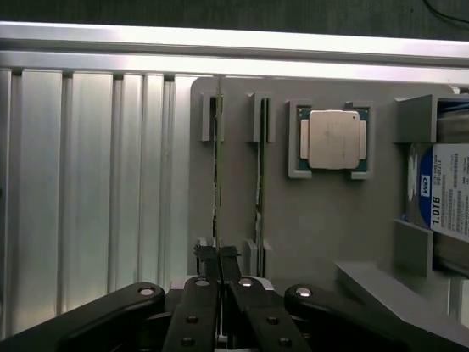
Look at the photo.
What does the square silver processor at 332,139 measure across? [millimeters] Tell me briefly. The square silver processor at 332,139 measures 48 mm across.
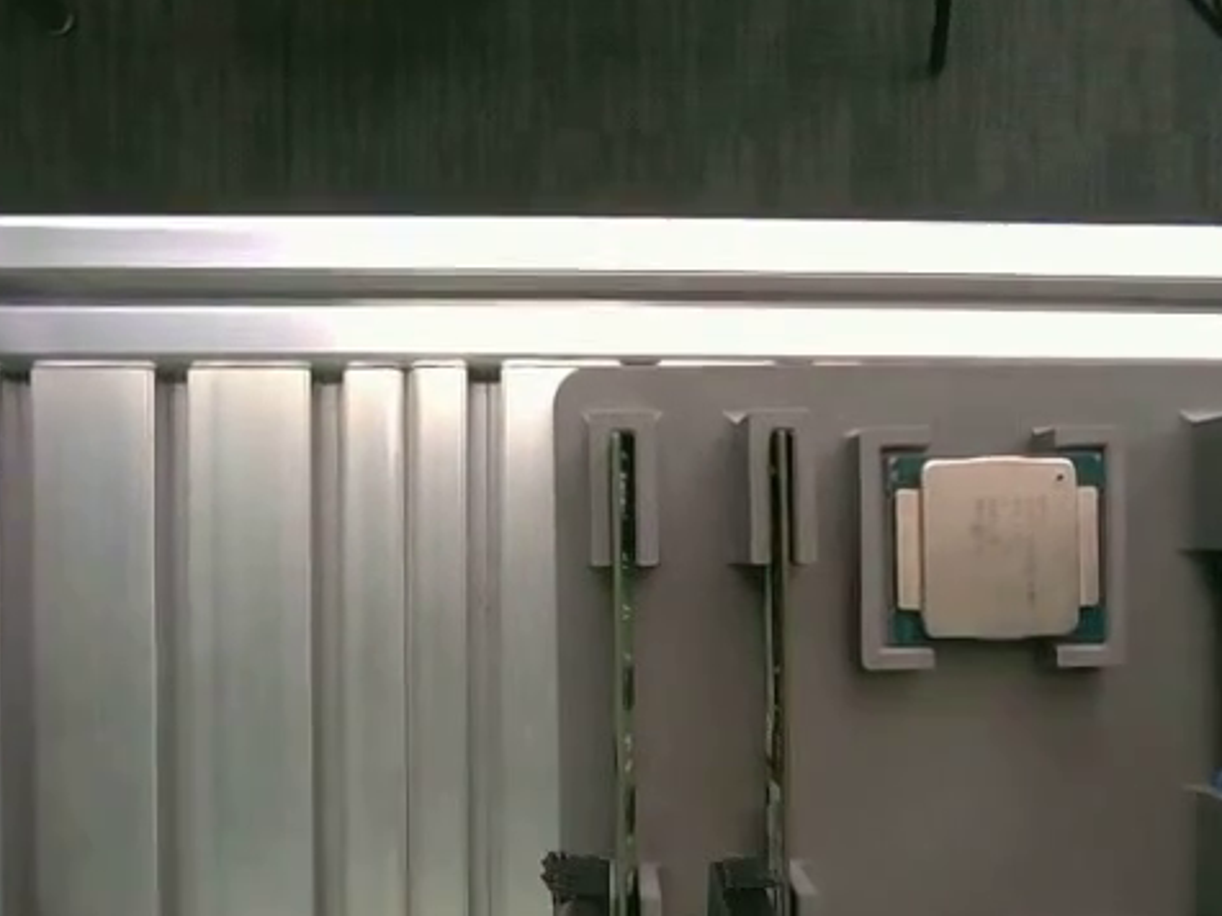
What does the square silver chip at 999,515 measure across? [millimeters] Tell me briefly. The square silver chip at 999,515 measures 38 mm across.
